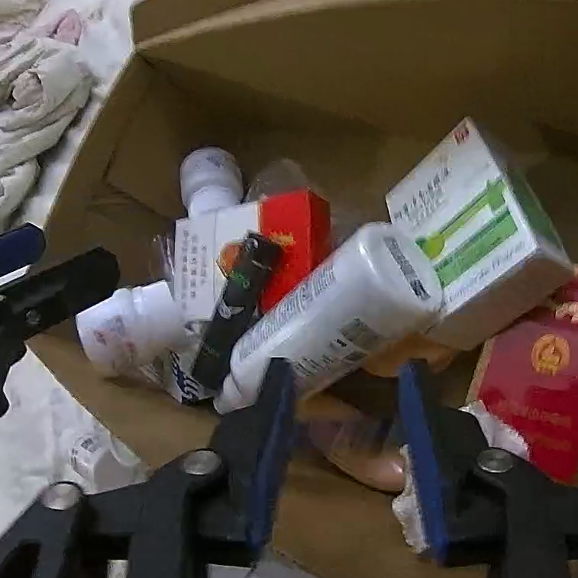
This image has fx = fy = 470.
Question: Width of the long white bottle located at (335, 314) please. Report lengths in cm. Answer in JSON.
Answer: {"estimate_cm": 3.6}

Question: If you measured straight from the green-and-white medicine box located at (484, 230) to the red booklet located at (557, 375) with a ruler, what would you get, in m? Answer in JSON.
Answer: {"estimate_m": 0.062}

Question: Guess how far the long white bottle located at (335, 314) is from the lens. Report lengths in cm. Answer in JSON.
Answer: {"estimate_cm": 15.4}

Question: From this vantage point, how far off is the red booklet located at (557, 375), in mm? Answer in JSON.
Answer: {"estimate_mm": 159}

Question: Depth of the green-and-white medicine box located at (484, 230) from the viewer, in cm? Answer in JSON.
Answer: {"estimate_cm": 16.0}

